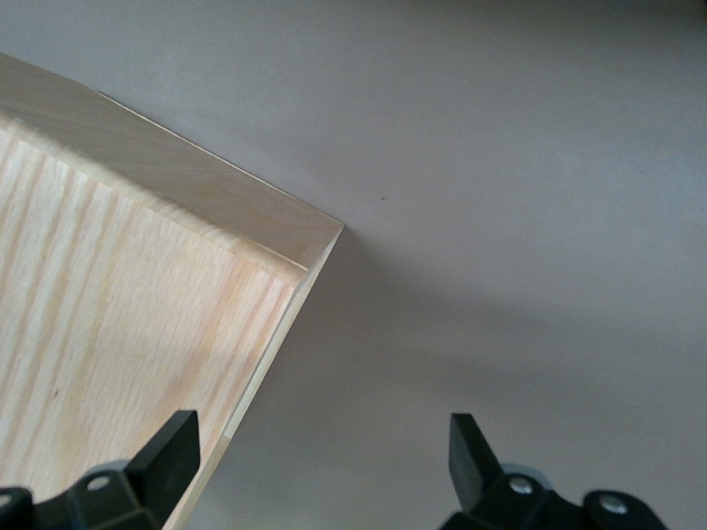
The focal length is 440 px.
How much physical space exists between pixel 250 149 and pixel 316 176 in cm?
7.4

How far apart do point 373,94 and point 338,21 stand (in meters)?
0.074

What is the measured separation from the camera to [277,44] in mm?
433

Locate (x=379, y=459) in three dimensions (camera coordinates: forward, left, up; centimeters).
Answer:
(54.8, -2.4, -24.8)

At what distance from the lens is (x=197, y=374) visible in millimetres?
221

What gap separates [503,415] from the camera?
0.520 m

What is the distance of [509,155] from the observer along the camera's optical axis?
443 millimetres

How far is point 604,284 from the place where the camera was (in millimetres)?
470

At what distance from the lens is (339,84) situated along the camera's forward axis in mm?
437

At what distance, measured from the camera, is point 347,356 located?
514 millimetres

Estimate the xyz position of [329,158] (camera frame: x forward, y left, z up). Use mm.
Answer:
(455, 32, 107)

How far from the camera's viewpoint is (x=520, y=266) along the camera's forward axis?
1.539 feet

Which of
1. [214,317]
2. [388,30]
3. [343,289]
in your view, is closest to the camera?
[214,317]

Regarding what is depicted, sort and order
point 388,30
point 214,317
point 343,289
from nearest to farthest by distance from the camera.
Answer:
point 214,317
point 388,30
point 343,289

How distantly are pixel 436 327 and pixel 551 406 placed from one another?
6.61 inches

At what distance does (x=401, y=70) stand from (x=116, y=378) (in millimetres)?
359

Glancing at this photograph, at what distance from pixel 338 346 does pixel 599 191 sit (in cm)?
32.3

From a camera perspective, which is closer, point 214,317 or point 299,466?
point 214,317

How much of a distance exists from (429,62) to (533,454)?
46.9cm

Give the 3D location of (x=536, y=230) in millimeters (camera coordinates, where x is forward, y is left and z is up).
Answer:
(458, -183, 33)

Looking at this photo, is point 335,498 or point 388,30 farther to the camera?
point 335,498

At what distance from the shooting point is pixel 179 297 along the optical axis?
20.8 cm
